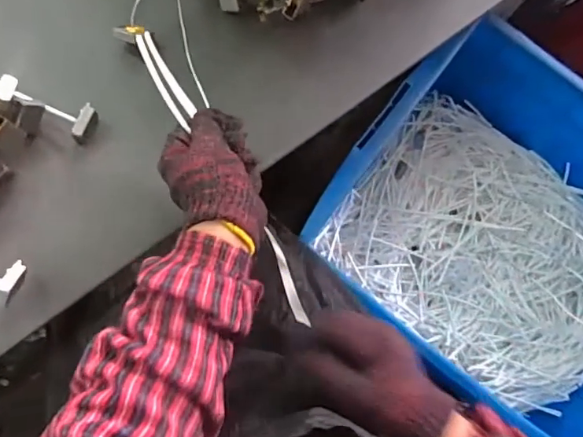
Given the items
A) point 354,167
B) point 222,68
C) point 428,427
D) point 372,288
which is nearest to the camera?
point 428,427

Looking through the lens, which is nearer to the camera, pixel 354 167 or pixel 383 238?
pixel 354 167

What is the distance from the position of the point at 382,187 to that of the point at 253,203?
48.4 centimetres

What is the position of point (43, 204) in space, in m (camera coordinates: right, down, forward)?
(-0.254, -0.014, 0.489)

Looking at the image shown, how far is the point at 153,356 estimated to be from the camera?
0.32 meters

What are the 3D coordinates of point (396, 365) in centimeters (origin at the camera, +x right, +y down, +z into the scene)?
(8.2, 11.5, 37.9)

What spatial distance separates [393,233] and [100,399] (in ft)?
1.98

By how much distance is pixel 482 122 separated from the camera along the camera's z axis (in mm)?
822

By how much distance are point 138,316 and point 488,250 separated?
661mm

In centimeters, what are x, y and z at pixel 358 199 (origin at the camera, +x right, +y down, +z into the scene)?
(10.9, -3.2, 79.2)

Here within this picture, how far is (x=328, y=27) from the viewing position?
0.53 meters

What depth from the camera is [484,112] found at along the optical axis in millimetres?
838

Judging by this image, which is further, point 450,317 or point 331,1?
point 450,317

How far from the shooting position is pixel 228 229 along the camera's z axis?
14.70 inches

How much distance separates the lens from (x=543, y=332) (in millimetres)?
826

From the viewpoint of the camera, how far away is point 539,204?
32.00 inches

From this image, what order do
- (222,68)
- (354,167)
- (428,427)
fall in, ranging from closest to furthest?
(428,427)
(222,68)
(354,167)

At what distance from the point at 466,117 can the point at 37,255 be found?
2.255ft

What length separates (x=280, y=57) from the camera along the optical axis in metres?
0.53

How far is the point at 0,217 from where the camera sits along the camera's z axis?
475 millimetres

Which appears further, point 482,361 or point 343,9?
point 482,361

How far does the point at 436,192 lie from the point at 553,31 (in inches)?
36.33

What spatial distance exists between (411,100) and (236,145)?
0.33 m
